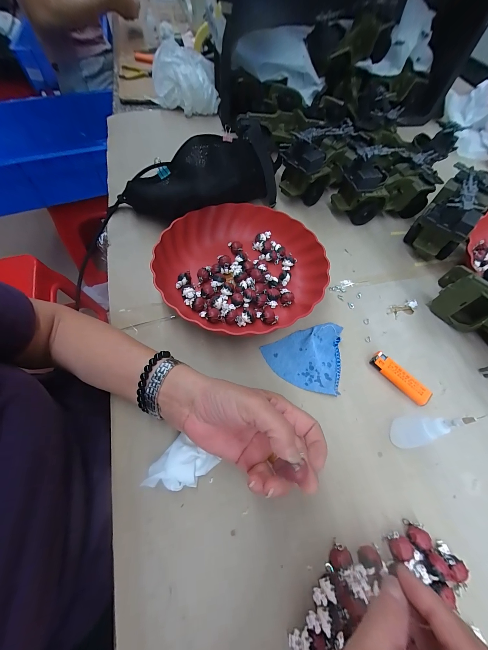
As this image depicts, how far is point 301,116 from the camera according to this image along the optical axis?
518 mm

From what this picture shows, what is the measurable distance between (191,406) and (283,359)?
14.8 centimetres

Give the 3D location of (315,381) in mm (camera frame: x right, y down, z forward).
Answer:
(91, 72, 318)

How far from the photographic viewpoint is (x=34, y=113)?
0.78m

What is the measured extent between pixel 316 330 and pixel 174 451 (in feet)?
0.76

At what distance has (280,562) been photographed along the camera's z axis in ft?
0.79

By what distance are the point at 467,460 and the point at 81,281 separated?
1.25 metres

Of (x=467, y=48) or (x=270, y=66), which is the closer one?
(x=270, y=66)

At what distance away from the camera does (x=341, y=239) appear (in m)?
0.45

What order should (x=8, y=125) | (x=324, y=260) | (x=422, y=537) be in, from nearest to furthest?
(x=422, y=537)
(x=324, y=260)
(x=8, y=125)

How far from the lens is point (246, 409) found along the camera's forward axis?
20.3cm

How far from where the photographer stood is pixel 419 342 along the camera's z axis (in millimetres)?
370

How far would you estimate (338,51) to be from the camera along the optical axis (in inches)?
21.18

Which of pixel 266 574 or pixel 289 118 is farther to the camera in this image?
pixel 289 118

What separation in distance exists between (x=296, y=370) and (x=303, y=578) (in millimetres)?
201

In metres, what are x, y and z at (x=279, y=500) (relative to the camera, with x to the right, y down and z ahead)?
(0.037, 0.183, 0.259)

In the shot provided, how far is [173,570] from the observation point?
23.4 cm

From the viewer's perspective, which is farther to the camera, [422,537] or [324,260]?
[324,260]

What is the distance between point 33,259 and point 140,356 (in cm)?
67.7

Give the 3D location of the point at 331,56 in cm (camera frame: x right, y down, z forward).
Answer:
(18.9, -58.2, 54.0)

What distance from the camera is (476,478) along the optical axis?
0.942ft

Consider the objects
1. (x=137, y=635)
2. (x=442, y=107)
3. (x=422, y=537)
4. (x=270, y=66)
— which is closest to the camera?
(x=137, y=635)

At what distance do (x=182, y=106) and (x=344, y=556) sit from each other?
0.87 m
